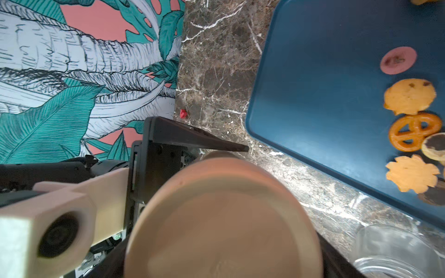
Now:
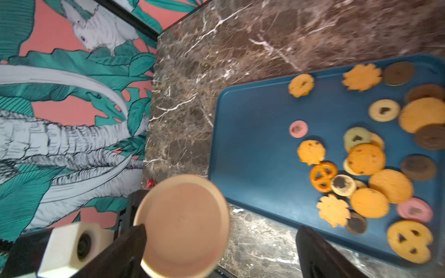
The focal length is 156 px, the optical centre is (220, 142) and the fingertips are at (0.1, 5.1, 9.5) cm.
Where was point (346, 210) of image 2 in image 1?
[432, 176]
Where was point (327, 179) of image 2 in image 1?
[418, 135]
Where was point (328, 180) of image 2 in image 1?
[420, 137]
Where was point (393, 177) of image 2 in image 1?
out of view
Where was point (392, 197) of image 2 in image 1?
out of view
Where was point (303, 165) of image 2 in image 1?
[385, 113]
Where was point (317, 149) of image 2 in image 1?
[423, 93]
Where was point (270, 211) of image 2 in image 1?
[316, 161]
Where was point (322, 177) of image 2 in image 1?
[411, 132]
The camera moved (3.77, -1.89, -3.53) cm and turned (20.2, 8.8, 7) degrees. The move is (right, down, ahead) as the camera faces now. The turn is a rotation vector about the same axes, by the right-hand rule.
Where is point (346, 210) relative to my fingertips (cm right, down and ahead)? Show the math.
Match in image 1: (432, 176)
Lens distortion: small
Without the rotation = (432, 176) rotated by (-20.2, -8.8, -7) degrees = (398, 204)
Parallax in x = 398 - 346 = 52 px
Pixels from centre = 398 - 220 = 178 px
Depth = (focal length * move right - pixels from centre * move ahead) / parallax = (156 * 3.77 - 178 * (-3.53)) / 52 = (588.12 - (-628.34)) / 52 = 1216.46 / 52 = 23.4 cm
Right of the camera ~ 18.9 cm
Down from the camera ~ 9.4 cm
From the fingertips = (right, down, depth) - fingertips = (18.9, 9.4, 23.4) - (0.1, 5.1, 9.5) = (18.8, 4.3, 13.9) cm
Between the fingers? no
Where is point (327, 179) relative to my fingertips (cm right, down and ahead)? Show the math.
Match in image 1: (418, 135)
Lens distortion: small
Without the rotation = (418, 135) rotated by (-20.2, -8.8, -7) degrees = (369, 168)
Parallax in x = 369 - 327 = 42 px
Pixels from centre = 369 - 220 = 149 px
Depth = (focal length * move right - pixels from centre * move ahead) / parallax = (156 * 3.77 - 149 * (-3.53)) / 42 = (588.12 - (-525.97)) / 42 = 1114.09 / 42 = 26.5 cm
Right of the camera ~ 18.2 cm
Down from the camera ~ 5.7 cm
From the fingertips = (right, down, depth) - fingertips = (18.2, 5.7, 26.5) - (0.1, 5.1, 9.5) = (18.1, 0.6, 17.0) cm
Between the fingers? no
